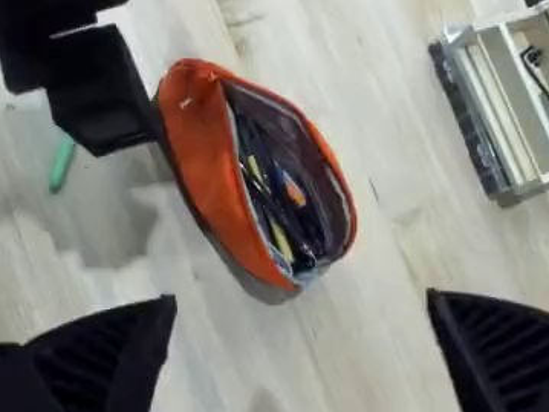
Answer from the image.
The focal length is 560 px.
**Give me the range from the camera to the orange bag at pixel 224,114. Use metres. Roughly is fine.**
0.47 m.

**Confirm or deny: the orange bag at pixel 224,114 is wider than 0.053 m. Write 1 for yes and 0 for no.**
1

**What's the biggest dimension of the orange bag at pixel 224,114 in metres? Roughly is fine.**
0.22 m.

